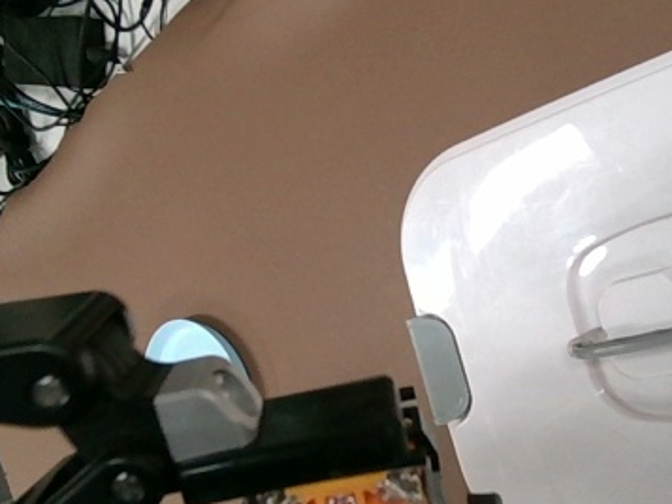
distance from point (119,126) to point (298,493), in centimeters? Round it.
85

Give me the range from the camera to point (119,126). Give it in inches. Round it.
36

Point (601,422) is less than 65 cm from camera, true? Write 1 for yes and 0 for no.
1

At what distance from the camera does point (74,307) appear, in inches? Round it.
5

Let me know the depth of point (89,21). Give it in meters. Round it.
0.91

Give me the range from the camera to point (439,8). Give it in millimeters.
580

